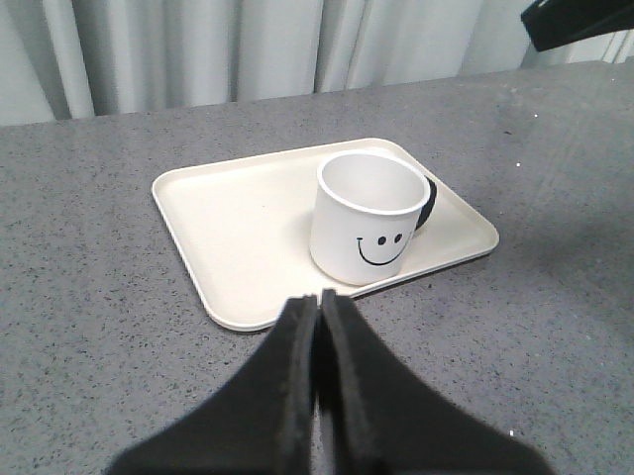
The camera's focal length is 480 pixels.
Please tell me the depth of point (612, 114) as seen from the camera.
33 inches

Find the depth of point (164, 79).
26 inches

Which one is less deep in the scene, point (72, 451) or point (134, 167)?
point (72, 451)

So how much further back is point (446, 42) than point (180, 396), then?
20 inches

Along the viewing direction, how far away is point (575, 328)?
17 inches

